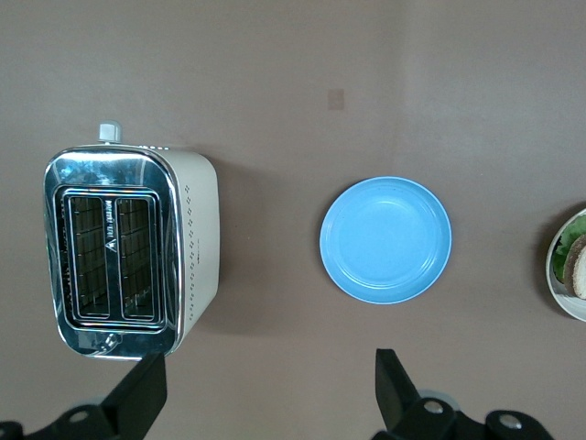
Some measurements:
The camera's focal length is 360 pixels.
Please give the horizontal and the vertical move that line up the jaws with the toaster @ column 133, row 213.

left: 17.6 cm, up: 5.3 cm

To line the hand up with the blue plate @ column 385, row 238, how far left or right, and how far up or down?

right: 15.0 cm, up: 0.5 cm

From where this photo was taken, how far away is the blue plate?

55.3 cm

